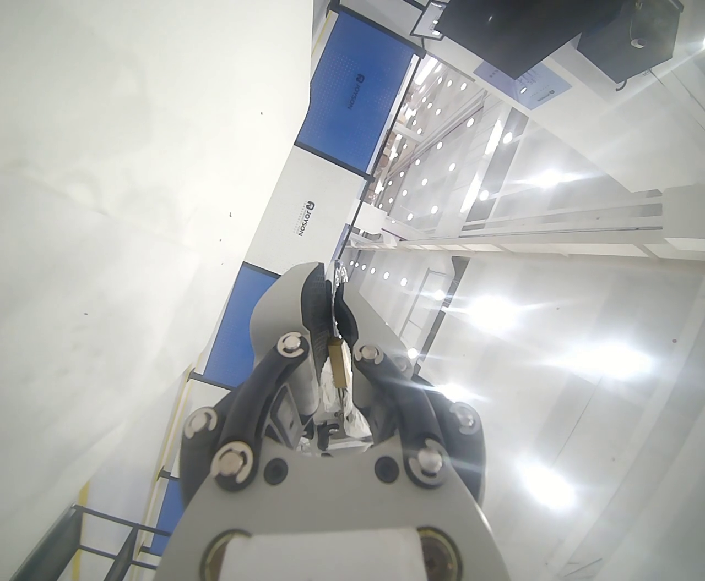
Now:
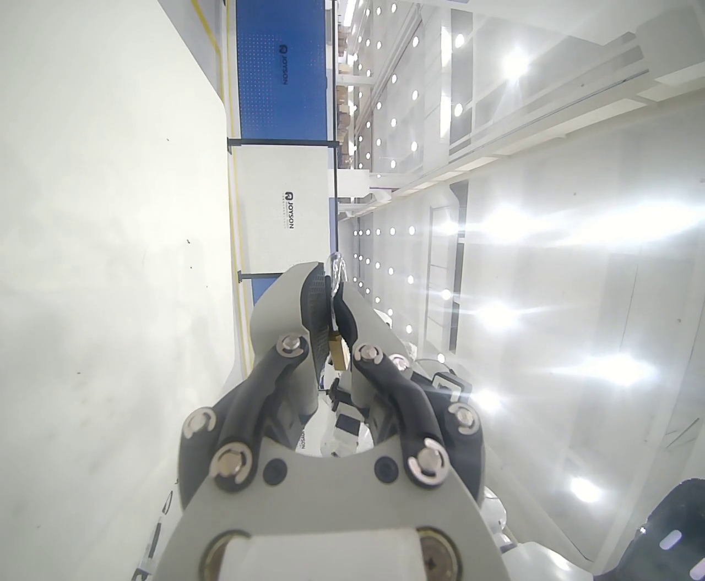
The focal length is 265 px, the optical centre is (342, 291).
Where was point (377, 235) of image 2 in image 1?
[370, 273]
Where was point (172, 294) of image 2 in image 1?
[194, 260]
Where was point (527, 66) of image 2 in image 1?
[556, 183]
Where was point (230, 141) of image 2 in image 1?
hidden
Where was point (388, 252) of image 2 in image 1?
[374, 293]
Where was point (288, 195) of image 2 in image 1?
[310, 204]
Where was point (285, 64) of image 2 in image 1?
[354, 91]
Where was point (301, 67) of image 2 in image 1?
[366, 100]
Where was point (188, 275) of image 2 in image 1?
[213, 248]
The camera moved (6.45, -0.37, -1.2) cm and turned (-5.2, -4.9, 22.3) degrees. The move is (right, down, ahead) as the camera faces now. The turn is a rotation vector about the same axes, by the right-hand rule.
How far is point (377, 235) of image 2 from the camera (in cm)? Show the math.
Match in image 1: (370, 273)
Lens distortion: small
With the camera's turn undone = (370, 273) rotated by (5.2, 4.9, -22.3) degrees = (379, 235)
Parallax in x = 379 − 377 = 2 px, too small to triangulate
Estimated depth ≈ 737.7 cm
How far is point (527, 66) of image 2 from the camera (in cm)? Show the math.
Match in image 1: (556, 183)
Lens distortion: too large to triangulate
Estimated depth ≈ 301.2 cm
